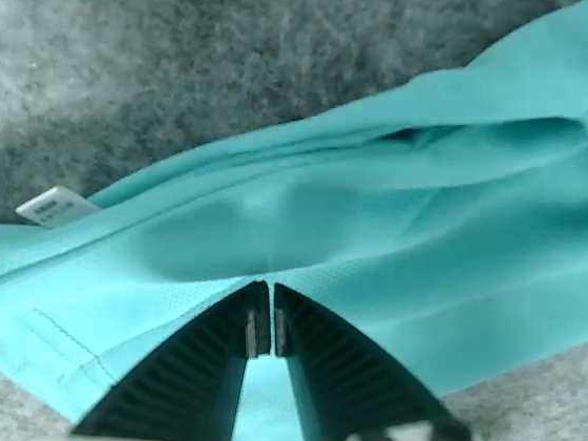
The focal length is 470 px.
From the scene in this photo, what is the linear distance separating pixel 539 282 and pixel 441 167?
0.211ft

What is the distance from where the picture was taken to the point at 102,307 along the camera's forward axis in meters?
0.140

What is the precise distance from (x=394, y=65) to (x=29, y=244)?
0.102m

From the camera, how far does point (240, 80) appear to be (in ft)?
0.378

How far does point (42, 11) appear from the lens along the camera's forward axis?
102 mm

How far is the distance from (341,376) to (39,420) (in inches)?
5.72

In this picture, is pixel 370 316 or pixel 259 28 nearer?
pixel 259 28

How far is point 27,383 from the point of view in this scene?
0.157m

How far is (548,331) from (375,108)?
111 millimetres

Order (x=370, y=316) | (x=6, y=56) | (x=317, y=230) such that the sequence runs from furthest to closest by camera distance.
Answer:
(x=370, y=316) > (x=317, y=230) > (x=6, y=56)

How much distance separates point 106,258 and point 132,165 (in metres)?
0.026

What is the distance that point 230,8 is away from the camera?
10.6cm

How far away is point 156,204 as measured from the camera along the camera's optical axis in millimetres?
119

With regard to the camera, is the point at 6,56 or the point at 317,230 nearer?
the point at 6,56

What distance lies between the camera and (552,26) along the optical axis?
4.20 inches

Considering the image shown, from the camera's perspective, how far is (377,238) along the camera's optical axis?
13.5cm

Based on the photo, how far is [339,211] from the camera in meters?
0.128

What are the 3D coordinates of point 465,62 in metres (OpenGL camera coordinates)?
(0.042, 0.038, -0.115)

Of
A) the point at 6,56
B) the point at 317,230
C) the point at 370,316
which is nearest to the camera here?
the point at 6,56

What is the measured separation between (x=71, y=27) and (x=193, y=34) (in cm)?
2.6

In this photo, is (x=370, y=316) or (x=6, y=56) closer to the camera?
(x=6, y=56)

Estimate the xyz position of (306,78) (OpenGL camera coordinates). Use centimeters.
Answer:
(0.3, 3.5, -11.6)

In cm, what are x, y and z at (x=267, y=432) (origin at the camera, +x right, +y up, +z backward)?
(-1.0, -8.3, -18.7)
